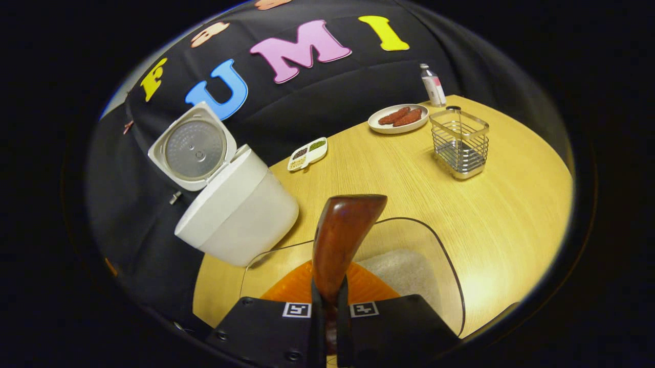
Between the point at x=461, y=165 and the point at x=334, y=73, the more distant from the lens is the point at x=334, y=73.
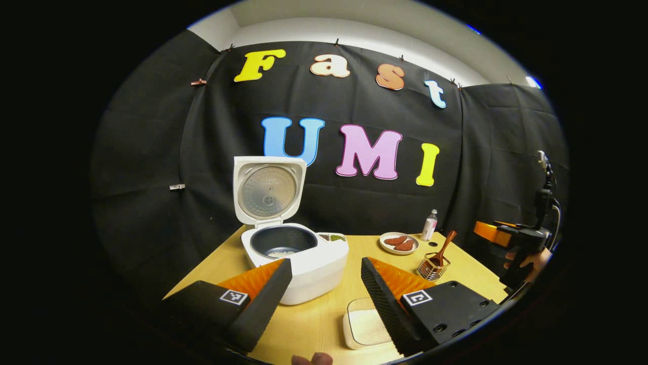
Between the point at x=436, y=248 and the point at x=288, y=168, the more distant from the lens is the point at x=436, y=248.
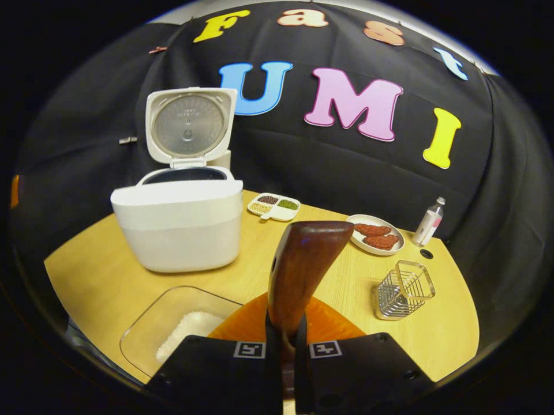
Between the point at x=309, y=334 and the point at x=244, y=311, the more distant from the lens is the point at x=244, y=311.
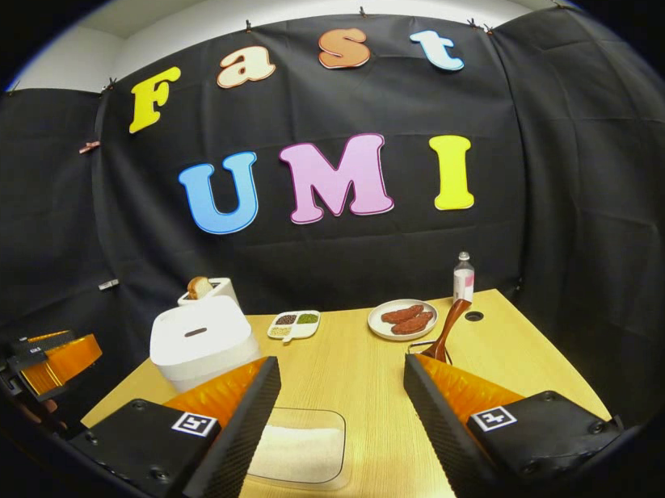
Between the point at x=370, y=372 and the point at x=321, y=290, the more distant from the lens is the point at x=321, y=290.
